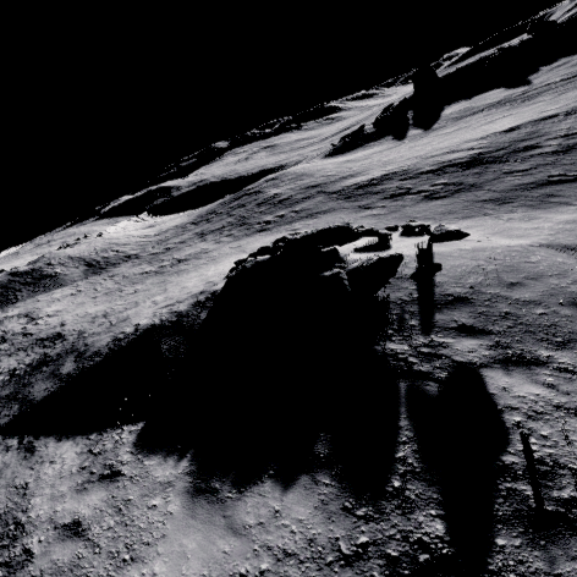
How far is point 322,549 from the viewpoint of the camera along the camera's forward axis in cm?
535

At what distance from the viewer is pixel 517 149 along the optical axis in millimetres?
18513

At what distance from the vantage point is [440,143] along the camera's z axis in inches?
1022

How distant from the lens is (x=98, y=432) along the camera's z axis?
9112 mm

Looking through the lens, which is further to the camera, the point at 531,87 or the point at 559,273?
the point at 531,87

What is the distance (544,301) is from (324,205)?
13599mm

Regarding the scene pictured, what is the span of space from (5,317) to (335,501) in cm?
2826

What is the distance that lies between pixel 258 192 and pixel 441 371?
2691 cm

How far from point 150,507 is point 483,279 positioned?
339 inches

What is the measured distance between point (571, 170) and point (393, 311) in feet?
33.8

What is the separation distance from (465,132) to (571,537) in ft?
90.0

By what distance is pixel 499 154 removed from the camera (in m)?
18.8

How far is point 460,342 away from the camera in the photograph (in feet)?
27.0

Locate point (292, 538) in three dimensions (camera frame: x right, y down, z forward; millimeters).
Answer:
(21, 3306, 5581)

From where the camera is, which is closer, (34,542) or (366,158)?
(34,542)

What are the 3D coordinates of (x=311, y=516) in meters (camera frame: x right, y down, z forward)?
(0.28, 3.11, 5.77)

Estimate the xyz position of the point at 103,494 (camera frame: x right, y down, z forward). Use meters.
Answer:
(-3.43, 3.75, 7.23)

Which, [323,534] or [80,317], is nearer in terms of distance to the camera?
[323,534]

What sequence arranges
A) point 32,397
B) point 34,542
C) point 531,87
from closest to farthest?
1. point 34,542
2. point 32,397
3. point 531,87

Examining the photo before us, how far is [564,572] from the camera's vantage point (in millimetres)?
4485

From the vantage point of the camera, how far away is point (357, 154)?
36.6 m

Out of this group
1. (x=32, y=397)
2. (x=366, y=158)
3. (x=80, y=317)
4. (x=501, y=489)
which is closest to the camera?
(x=501, y=489)

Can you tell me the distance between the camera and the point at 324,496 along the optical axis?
597 cm
